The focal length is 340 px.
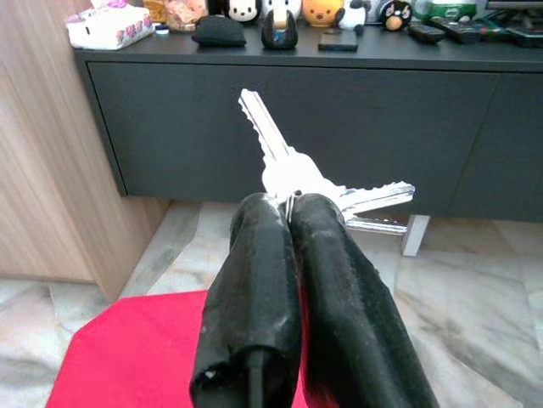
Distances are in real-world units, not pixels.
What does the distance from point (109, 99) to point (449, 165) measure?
701 millimetres

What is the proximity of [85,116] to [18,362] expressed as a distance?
0.548 metres

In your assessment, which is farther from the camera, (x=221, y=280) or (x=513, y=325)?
(x=513, y=325)

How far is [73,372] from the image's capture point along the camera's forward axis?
0.882 feet

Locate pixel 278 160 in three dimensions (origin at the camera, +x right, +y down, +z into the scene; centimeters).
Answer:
(0.3, -1.5, 12.1)

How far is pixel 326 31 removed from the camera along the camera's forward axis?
0.732m

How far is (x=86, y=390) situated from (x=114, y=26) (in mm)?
603

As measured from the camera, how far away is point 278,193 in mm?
106

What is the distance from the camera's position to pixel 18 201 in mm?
660

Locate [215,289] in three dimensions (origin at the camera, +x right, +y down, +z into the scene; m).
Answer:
(-0.010, 0.016, 0.064)

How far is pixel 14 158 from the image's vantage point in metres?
0.593

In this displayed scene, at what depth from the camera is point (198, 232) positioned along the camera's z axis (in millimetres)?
1047

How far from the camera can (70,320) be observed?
81.2 cm

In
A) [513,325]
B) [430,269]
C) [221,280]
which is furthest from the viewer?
[430,269]

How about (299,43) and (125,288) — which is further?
(125,288)

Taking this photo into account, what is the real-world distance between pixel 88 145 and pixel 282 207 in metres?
0.738

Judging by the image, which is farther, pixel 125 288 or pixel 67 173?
pixel 125 288

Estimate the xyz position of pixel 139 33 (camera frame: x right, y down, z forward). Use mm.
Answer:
(-274, -352, 710)

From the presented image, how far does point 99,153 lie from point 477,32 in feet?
2.738

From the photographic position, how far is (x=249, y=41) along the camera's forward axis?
68.1 centimetres

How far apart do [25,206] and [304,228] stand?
76.6 centimetres

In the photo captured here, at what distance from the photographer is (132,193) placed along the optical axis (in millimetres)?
829

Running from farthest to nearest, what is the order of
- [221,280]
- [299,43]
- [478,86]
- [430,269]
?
1. [430,269]
2. [299,43]
3. [478,86]
4. [221,280]
